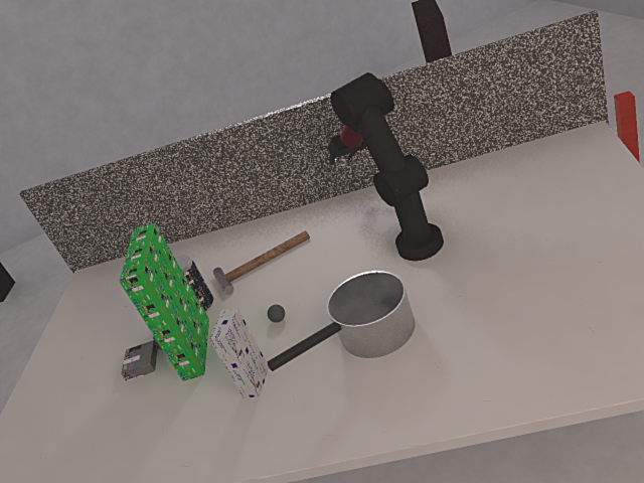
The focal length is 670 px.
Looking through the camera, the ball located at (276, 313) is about 1.55 metres away.
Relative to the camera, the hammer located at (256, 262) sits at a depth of 1.78 metres.
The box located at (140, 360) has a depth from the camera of 1.59 metres.
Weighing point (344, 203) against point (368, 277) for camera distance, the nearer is point (368, 277).
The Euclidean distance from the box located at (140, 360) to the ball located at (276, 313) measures 0.35 metres.
